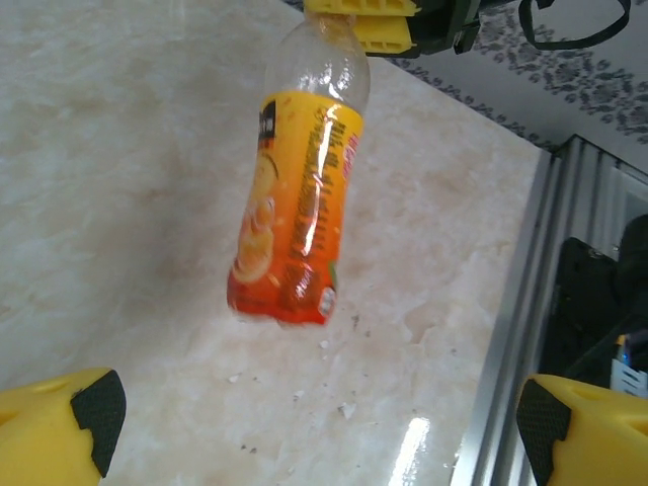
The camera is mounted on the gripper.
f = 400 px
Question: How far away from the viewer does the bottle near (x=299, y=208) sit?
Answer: approx. 20 centimetres

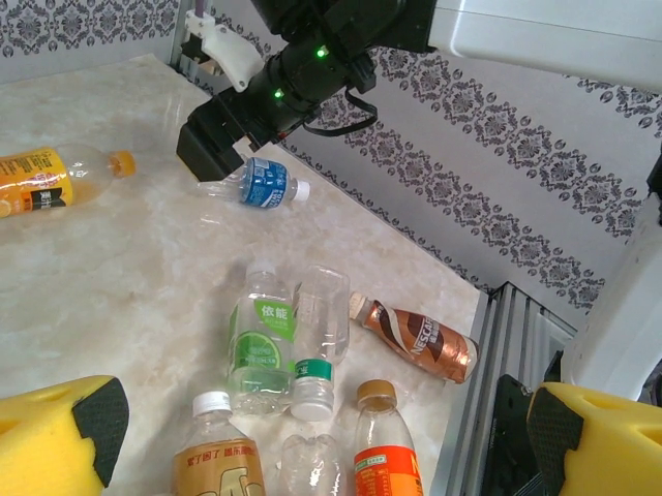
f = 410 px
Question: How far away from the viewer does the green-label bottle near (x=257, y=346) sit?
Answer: approx. 37 centimetres

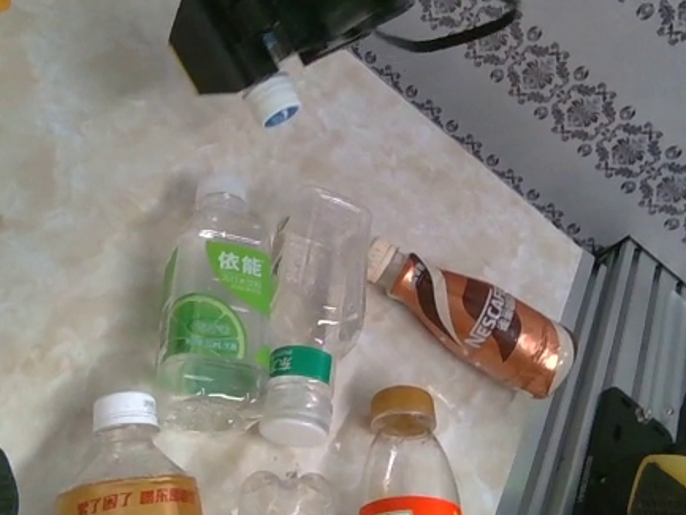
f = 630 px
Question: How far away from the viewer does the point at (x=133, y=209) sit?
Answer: approx. 41 centimetres

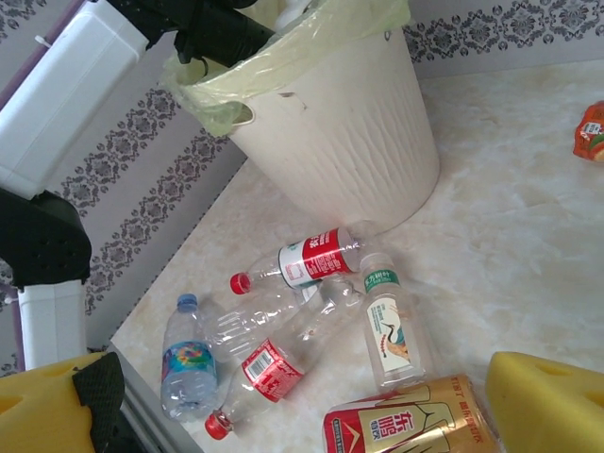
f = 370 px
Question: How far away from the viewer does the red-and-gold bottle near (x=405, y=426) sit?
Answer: approx. 30 centimetres

